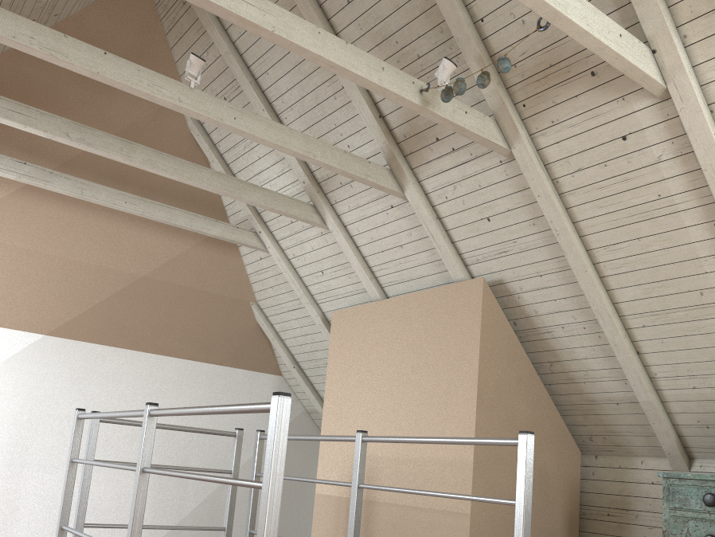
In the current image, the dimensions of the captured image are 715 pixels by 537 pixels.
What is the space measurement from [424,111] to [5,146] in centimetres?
224

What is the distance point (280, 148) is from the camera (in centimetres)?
278

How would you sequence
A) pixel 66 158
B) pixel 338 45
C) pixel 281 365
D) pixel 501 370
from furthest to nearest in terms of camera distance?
pixel 281 365 → pixel 66 158 → pixel 501 370 → pixel 338 45

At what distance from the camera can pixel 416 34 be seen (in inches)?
106

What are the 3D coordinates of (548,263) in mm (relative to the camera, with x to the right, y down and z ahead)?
(769, -19, 2845)

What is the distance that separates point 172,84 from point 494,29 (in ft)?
3.68

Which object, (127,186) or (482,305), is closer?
(482,305)

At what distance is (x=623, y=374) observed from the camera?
2900 mm

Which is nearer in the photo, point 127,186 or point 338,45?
point 338,45

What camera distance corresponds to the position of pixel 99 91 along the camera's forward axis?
3.61 m

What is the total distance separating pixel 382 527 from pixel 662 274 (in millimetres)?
1646

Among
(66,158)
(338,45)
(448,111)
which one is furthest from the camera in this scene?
(66,158)

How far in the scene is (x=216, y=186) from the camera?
10.6 ft

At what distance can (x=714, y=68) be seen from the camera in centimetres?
209

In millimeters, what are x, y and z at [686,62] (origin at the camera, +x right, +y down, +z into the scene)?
(954, -591, 2109)

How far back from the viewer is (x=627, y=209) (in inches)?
98.3

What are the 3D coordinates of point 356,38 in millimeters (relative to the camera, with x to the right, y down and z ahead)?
(-5, -897, 2875)

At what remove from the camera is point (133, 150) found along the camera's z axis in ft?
9.94

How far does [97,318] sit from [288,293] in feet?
3.70

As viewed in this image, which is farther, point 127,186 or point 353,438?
point 127,186

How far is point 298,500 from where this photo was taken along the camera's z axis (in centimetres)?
477

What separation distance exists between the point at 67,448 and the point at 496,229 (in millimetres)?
2739

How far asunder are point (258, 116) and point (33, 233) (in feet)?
5.69
